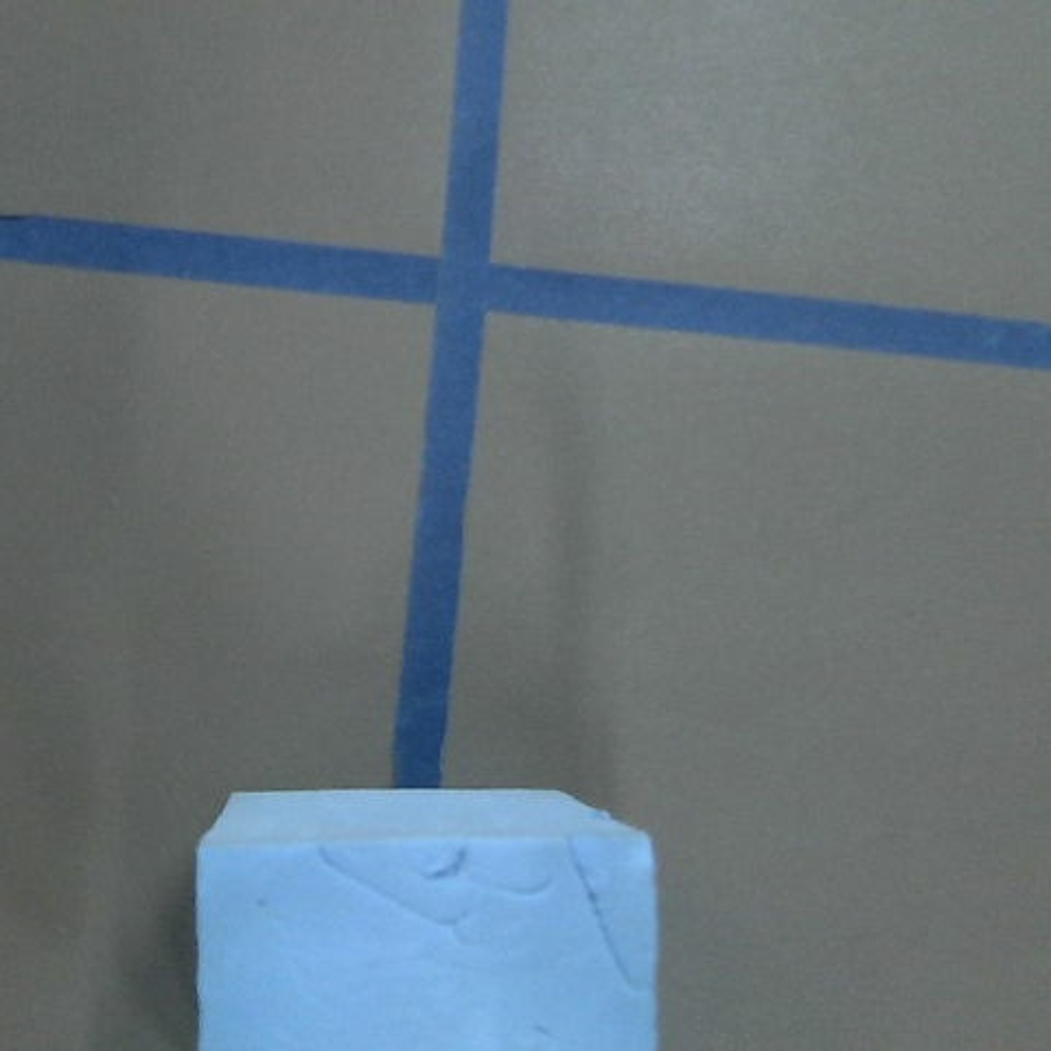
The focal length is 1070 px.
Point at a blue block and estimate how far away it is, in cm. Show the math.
Position in the image: (408, 918)
Endpoints: (198, 920), (655, 920)
Size in the image = 655 - 198 = 457 px
Physical size ≈ 5.8 cm
Depth = focal length × physical size / size in the image = 1070 × 5.8 / 457 = 13.6 cm
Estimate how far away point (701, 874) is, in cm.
20.8
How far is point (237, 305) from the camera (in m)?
0.207
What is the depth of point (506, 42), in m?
0.216
